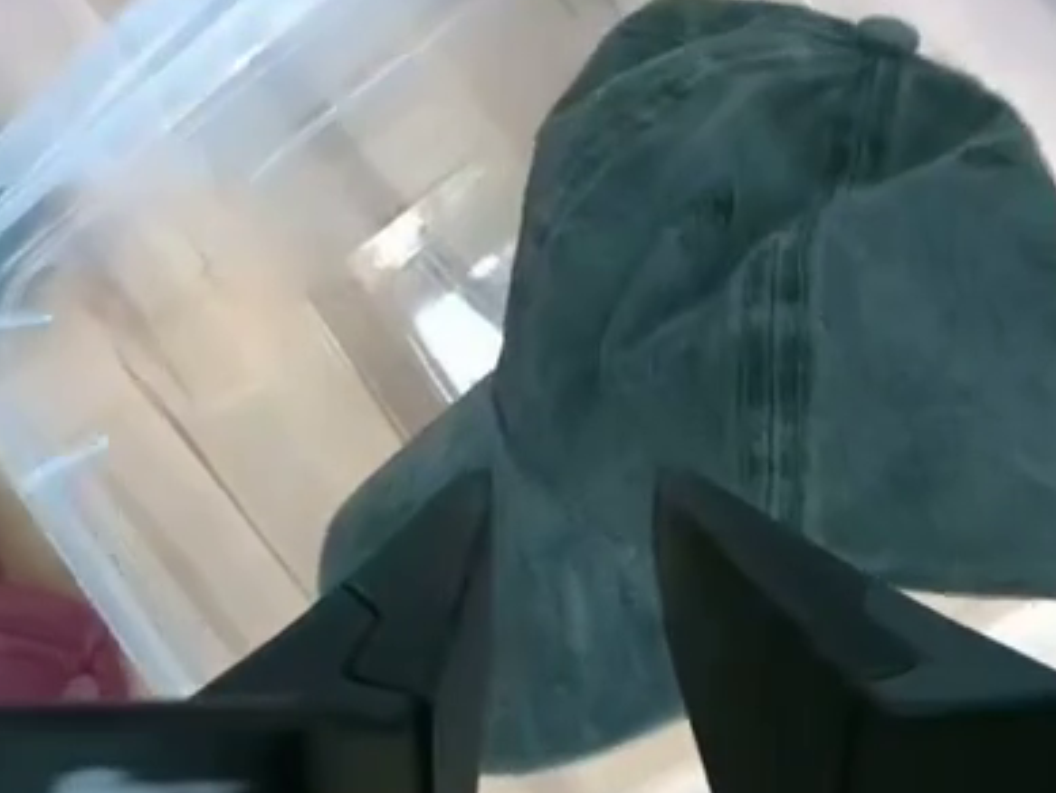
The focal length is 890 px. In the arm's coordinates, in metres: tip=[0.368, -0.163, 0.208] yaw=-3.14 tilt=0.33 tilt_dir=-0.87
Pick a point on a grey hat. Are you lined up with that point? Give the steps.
Grey hat: at (802, 329)
Spot straight below the gripper: (636, 427)
Error right in the image ≈ 0.031 m
Error up in the image ≈ 0.020 m
Image right, in the arm's axes = (cos(yaw), sin(yaw)) = (cos(-3.14), sin(-3.14)) = (-1.000, -0.002)
Image up, in the arm's axes = (-sin(yaw), cos(yaw)) = (0.002, -1.000)
Move = error right × image right + error up × image up = 0.031 × (-1.000, -0.002) + 0.020 × (0.002, -1.000) = (-0.031, -0.020) m
Target = tip + move = (0.368, -0.163) + (-0.031, -0.020) = (0.337, -0.183) m
Length of the move = √((-0.031)² + (-0.020)²) = 0.037 m
Lined up (within 0.02 m)? 0.037 ≥ 0.02, so no
